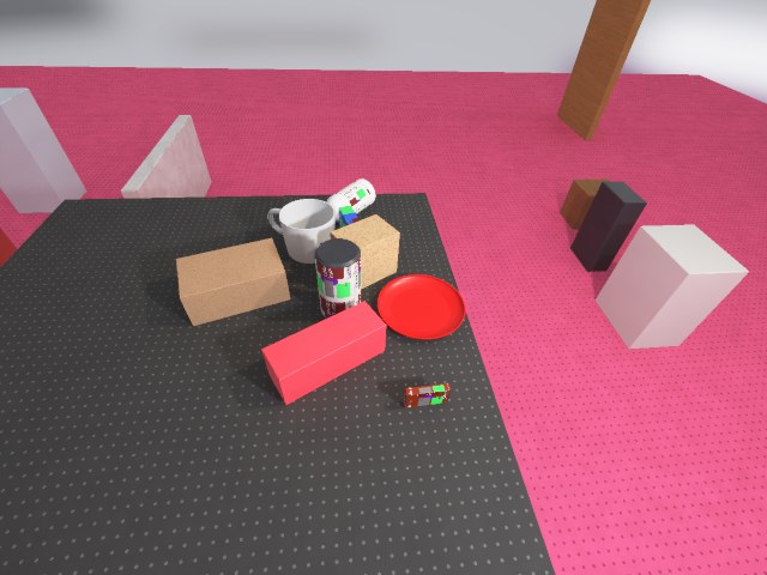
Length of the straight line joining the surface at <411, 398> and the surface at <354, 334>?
11.1 cm.
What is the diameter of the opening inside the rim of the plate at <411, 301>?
14.0 cm.
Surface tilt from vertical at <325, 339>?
90°.
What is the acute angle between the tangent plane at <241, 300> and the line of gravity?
0°.
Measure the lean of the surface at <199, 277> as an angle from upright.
90°.
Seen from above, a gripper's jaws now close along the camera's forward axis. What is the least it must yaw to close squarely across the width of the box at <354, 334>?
35°.
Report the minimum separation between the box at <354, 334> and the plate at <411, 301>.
2.6 cm.
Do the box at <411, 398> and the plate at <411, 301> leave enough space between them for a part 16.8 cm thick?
Nope.
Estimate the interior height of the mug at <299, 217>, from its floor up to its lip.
7.4 cm.
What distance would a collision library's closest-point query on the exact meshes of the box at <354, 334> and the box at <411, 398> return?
8.1 cm.
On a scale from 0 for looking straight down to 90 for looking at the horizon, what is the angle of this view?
46°.
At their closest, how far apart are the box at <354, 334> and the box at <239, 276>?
11.8 cm.
